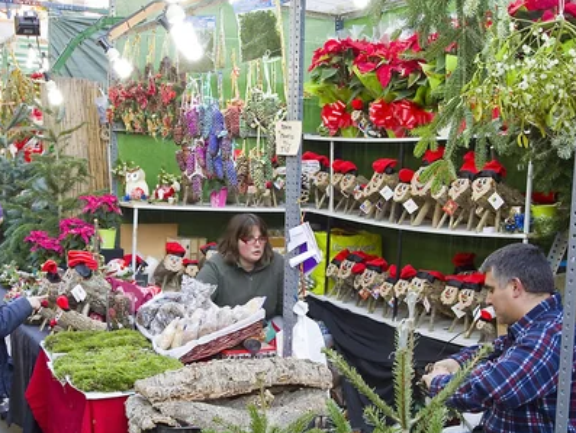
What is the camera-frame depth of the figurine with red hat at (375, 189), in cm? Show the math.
Edges: (385, 157), (368, 217)
Real span across the view ≈ 41.1 cm
Apparent span = √((385 - 368)² + (217 - 157)²) = 62 px
Focal length ≈ 770 px
Distance = focal length × real span / apparent span = 770 × 41.1 / 62 = 510.4 cm
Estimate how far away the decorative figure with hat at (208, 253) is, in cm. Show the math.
Edges: (216, 242), (199, 269)
Real span across the view ≈ 24.3 cm
Apparent span = √((216 - 199)² + (269 - 242)²) = 32 px
Distance = focal length × real span / apparent span = 770 × 24.3 / 32 = 584.7 cm
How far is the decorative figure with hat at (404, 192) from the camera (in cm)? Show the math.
Edges: (404, 168), (400, 221)
Real span across the view ≈ 34.5 cm
Apparent span = √((404 - 400)² + (221 - 168)²) = 53 px
Distance = focal length × real span / apparent span = 770 × 34.5 / 53 = 501.2 cm
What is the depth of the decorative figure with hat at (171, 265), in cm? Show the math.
Edges: (178, 241), (163, 291)
Real span across the view ≈ 33.0 cm
Apparent span = √((178 - 163)² + (291 - 241)²) = 52 px
Distance = focal length × real span / apparent span = 770 × 33.0 / 52 = 488.7 cm
